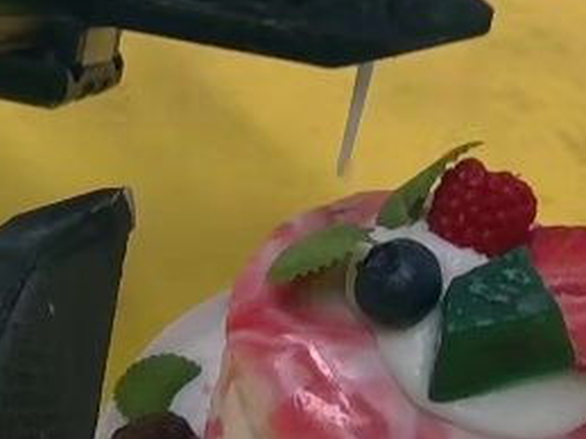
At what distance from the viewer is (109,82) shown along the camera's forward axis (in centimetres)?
18.2

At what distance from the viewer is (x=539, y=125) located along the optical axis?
0.332m

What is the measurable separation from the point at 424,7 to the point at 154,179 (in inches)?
5.56

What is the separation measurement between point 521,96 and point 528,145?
0.107ft

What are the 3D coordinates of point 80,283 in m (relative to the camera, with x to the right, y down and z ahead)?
(-0.020, 0.006, 0.087)

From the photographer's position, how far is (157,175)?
27.6cm

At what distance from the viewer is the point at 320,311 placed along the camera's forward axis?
15.1 centimetres

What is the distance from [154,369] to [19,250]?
4.83 inches

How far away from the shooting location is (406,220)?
0.157 m

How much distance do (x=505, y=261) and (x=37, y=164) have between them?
169mm

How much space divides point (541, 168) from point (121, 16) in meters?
0.200

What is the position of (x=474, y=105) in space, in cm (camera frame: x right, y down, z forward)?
(6.9, -4.4, 33.5)

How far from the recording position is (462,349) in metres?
0.136

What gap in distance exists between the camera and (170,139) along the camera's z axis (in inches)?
11.39

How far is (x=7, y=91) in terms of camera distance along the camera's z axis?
0.164m

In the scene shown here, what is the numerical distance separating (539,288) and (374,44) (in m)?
0.050

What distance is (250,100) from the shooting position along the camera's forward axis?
1.021ft

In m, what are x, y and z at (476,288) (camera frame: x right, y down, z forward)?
(0.029, 0.011, 0.141)
